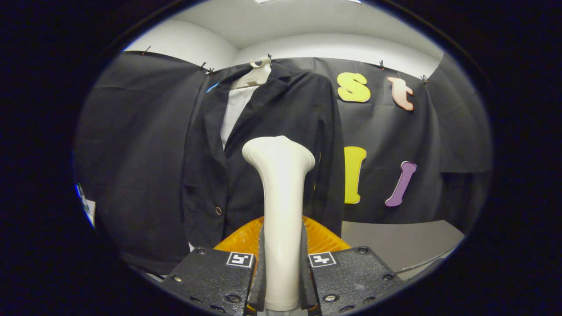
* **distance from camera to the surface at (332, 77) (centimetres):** 66.4
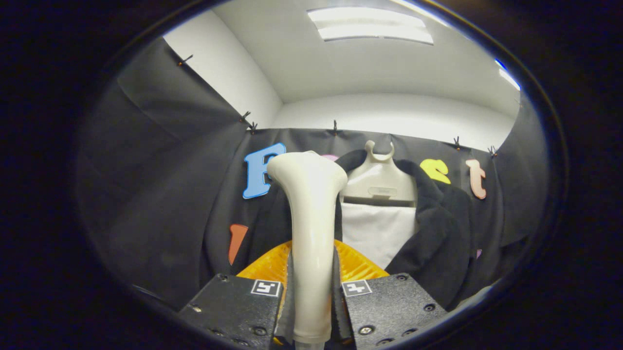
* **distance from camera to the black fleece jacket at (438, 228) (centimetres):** 15.1
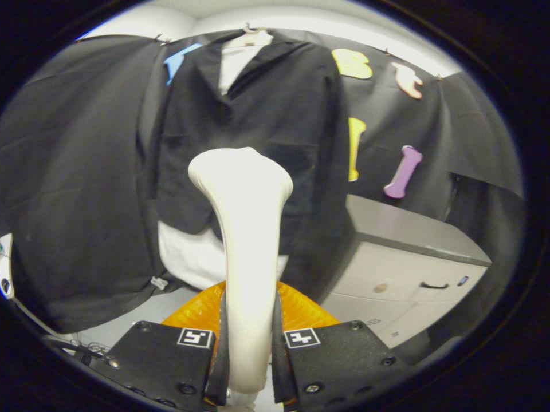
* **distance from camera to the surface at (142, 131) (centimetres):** 64.1
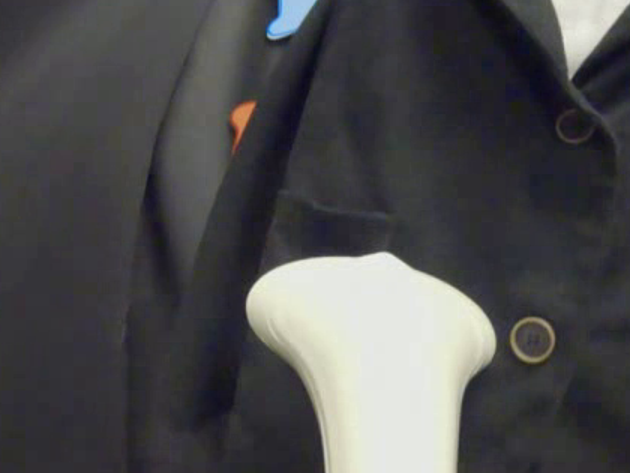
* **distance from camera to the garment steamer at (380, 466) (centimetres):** 10.7
